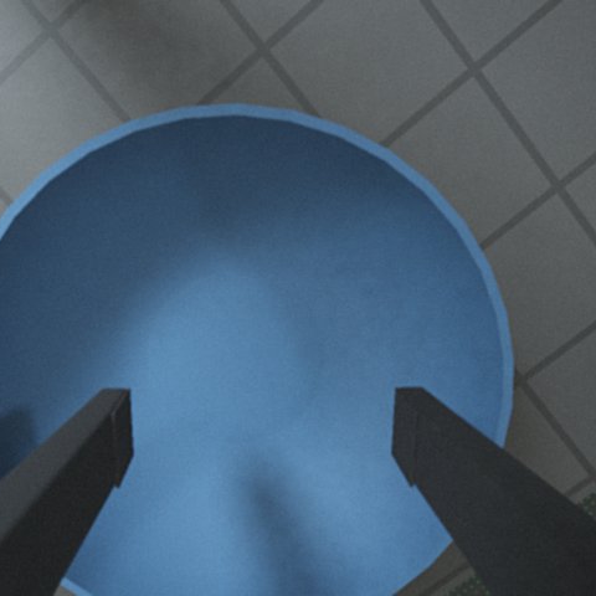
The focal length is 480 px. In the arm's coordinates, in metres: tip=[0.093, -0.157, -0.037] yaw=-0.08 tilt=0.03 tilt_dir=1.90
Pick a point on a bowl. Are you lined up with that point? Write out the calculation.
Bowl: pixel (234, 348)
Going straight down, the gripper lands at: (259, 367)
Gap right in the image ≈ -0.010 m
Gap up in the image ≈ 0.008 m
Image right, in the arm's axes = (cos(yaw), sin(yaw)) = (cos(-0.08), sin(-0.08)) = (0.997, -0.080)
Image up, in the arm's axes = (-sin(yaw), cos(yaw)) = (0.080, 0.997)
Move = gap right * image right + gap up * image up = -0.010 * (0.997, -0.080) + 0.008 * (0.080, 0.997) = (-0.009, 0.009) m
Goal = tip + move = (0.093, -0.157) + (-0.009, 0.009) = (0.084, -0.148) m
Distance to move = sqrt((-0.009)^2 + 0.009^2) = 0.013 m
Lined up (within 0.02 m)? 0.013 < 0.02, so yes
